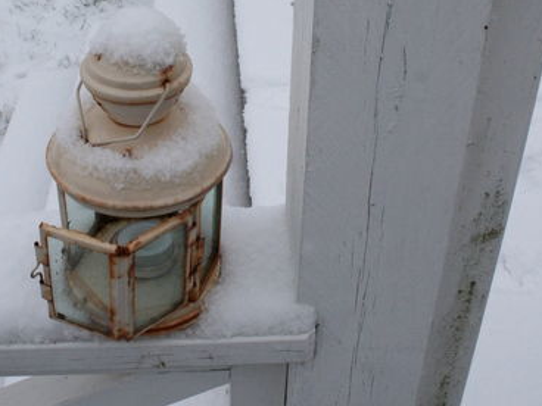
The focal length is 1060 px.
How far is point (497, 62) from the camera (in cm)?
84.8
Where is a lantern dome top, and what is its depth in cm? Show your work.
Position in the image: (142, 159)
Endpoints: (49, 169), (230, 149)
Size in the image = sqrt((230 - 49)^2 + (169 - 149)^2) = 182 px
True size: about 14.2 cm
Depth = focal length * true size / size in the image = 1060 * 14.2 / 182 = 82.7 cm
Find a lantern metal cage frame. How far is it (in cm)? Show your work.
Position in the image: (125, 266)
Endpoints: (40, 284), (218, 249)
Size in the image = sqrt((218 - 40)^2 + (284 - 249)^2) = 181 px
True size: about 14.9 cm
Depth = focal length * true size / size in the image = 1060 * 14.9 / 181 = 87.3 cm
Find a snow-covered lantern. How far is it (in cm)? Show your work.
Position in the image: (136, 187)
Endpoints: (124, 337), (148, 11)
Size in the image = sqrt((148 - 124)^2 + (337 - 11)^2) = 327 px
True size: about 25.8 cm
Depth = focal length * true size / size in the image = 1060 * 25.8 / 327 = 83.6 cm
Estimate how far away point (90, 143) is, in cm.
83.2
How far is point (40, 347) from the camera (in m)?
0.909
